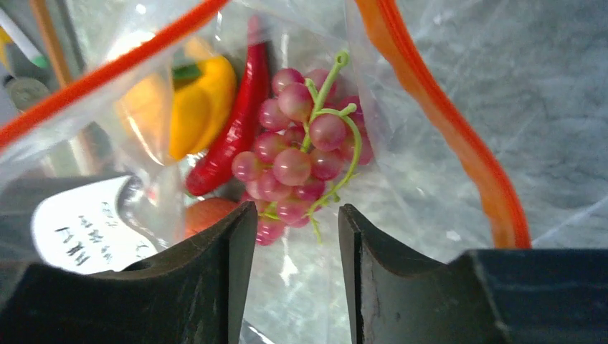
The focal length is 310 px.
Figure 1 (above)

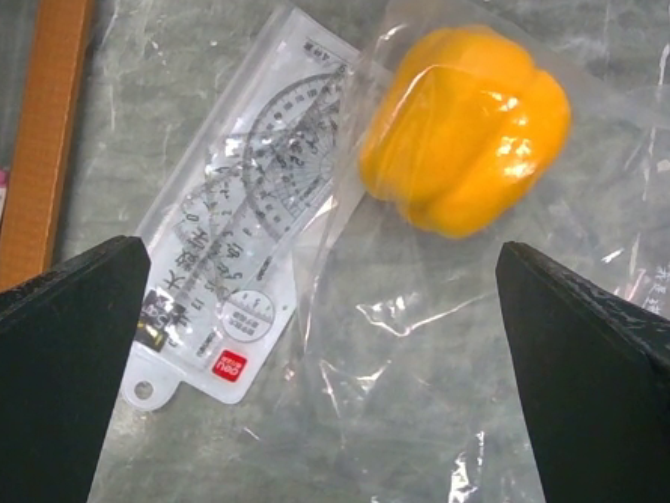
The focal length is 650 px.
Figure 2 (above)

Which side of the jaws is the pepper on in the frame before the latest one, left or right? Left.
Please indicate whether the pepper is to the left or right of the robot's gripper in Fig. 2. Right.
